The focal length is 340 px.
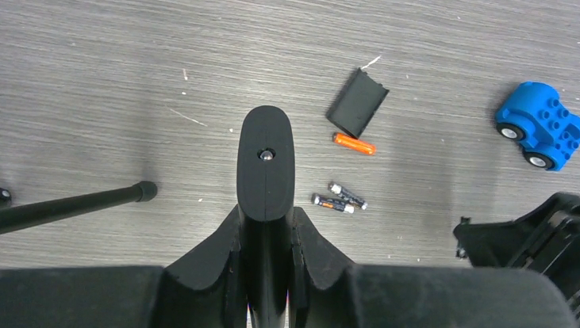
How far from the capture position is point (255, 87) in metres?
0.333

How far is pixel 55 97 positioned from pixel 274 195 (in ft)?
0.994

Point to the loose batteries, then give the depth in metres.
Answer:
[333, 204], 0.342 metres

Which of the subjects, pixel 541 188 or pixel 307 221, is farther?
pixel 541 188

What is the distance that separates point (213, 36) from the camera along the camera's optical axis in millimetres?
324

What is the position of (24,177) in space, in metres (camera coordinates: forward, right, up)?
(0.290, -0.236, -0.012)

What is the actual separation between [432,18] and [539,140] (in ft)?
0.570

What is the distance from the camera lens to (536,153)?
379 millimetres

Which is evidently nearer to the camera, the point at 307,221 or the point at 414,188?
the point at 307,221

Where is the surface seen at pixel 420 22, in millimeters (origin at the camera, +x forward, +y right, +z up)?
(369, 137, 149)

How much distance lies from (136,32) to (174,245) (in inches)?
7.91

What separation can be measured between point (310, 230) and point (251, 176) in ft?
0.110

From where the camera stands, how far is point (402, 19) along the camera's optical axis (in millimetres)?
365

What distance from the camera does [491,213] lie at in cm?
39.1

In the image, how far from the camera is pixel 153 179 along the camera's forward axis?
314 mm

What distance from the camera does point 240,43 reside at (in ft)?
1.081

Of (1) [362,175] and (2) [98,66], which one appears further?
(1) [362,175]

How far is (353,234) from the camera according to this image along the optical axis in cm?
35.7
